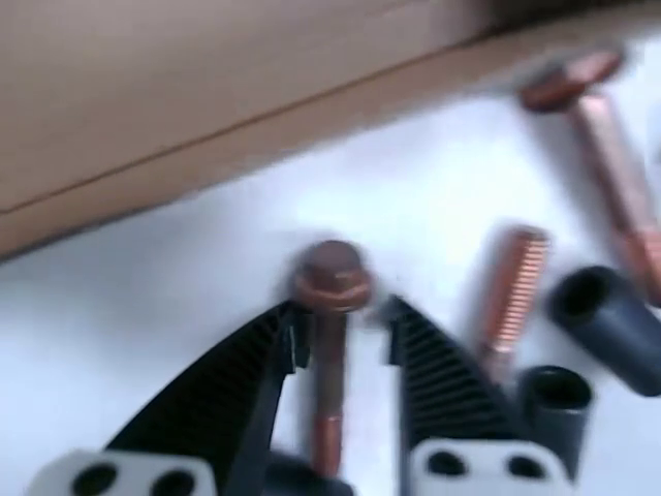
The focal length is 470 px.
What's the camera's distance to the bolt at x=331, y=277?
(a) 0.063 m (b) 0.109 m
(b) 0.109 m
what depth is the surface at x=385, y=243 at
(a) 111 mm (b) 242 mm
(a) 111 mm
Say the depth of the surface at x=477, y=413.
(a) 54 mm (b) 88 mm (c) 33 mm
(b) 88 mm
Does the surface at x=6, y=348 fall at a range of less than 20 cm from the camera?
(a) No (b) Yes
(b) Yes
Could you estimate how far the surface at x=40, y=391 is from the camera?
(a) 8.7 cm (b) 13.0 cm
(b) 13.0 cm
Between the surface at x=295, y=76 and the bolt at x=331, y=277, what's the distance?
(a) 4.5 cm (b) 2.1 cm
(a) 4.5 cm
